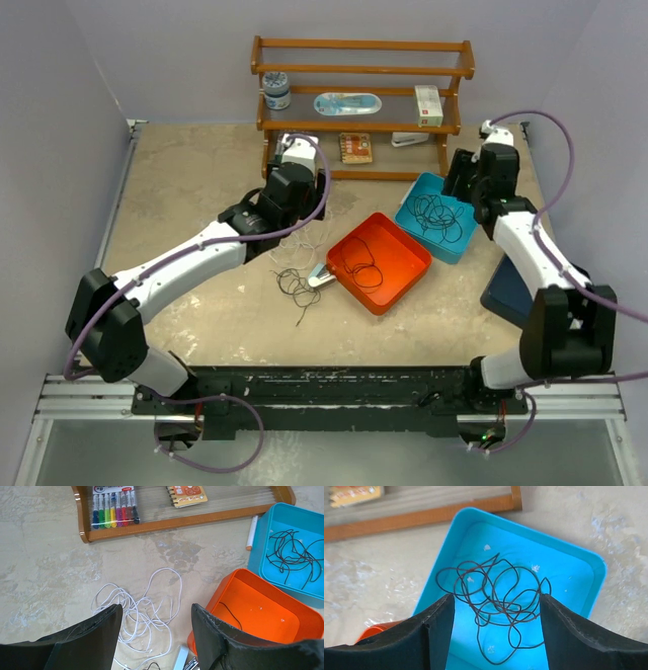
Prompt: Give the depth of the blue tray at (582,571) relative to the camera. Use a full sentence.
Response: The blue tray at (582,571) has a depth from the camera of 28.9 centimeters.

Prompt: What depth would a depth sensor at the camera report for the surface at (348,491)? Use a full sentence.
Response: The surface at (348,491) is at a depth of 34.2 centimeters.

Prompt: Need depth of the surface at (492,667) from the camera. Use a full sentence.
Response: Along the camera's viewing axis, the surface at (492,667) is 30.1 centimeters out.

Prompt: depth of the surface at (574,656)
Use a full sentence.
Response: The surface at (574,656) sits 8.1 centimeters from the camera.

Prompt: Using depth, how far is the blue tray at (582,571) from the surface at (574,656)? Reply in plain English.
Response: Straight-line distance, the blue tray at (582,571) to the surface at (574,656): 23.1 centimeters.

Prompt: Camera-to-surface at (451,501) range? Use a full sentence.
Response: The camera is separated from the surface at (451,501) by 33.7 centimeters.

